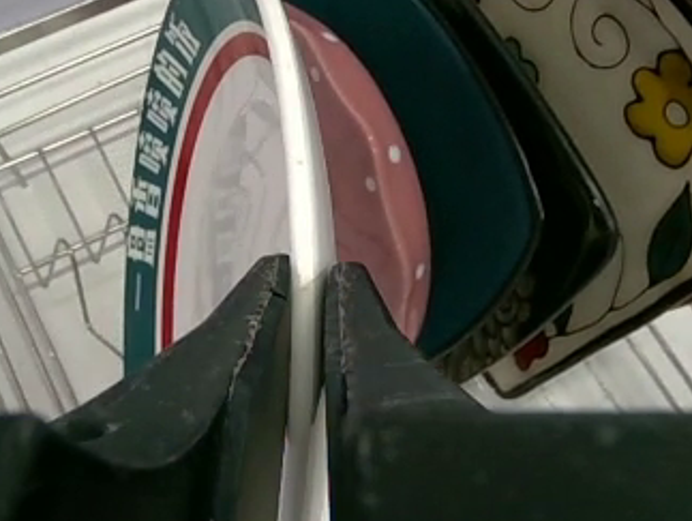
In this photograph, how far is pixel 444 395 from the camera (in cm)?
8.6

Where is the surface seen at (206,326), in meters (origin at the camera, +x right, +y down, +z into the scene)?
(-0.018, 0.008, 0.109)

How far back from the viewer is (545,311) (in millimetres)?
340

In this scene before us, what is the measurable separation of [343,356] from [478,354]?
304mm

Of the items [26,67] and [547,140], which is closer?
[547,140]

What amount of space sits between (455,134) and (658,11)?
3.58 inches

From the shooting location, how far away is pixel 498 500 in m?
0.03

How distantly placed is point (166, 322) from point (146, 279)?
18mm

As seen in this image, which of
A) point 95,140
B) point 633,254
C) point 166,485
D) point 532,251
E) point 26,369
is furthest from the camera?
point 95,140

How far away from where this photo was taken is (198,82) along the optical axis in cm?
22.2

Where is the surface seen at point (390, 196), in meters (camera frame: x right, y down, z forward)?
(0.017, -0.024, 0.314)

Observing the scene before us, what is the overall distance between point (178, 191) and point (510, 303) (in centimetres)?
17.5

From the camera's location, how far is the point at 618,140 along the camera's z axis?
35.3 cm

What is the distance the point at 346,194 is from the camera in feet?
1.05

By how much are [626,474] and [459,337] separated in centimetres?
33.8

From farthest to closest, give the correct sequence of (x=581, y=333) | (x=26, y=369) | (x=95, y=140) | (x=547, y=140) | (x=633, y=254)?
(x=95, y=140)
(x=26, y=369)
(x=581, y=333)
(x=633, y=254)
(x=547, y=140)

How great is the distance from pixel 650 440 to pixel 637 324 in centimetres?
35.0

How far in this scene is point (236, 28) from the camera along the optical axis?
0.20 metres

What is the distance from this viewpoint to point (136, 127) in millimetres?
507

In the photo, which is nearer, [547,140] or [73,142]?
[547,140]

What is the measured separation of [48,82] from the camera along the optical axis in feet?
1.68

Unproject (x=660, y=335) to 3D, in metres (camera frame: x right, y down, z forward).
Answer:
(0.186, 0.043, 0.501)
